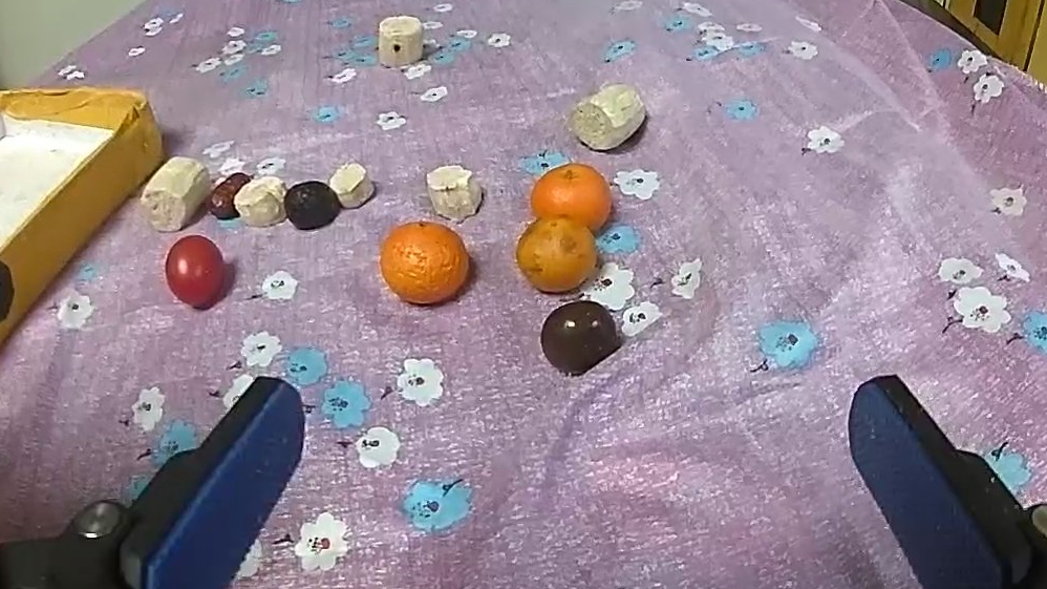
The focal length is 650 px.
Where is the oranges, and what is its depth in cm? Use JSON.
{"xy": [423, 261], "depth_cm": 24.0}
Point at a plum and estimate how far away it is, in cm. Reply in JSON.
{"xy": [580, 335], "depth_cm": 21.9}
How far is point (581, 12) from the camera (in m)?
0.491
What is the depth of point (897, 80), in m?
0.386
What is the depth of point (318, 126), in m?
0.368
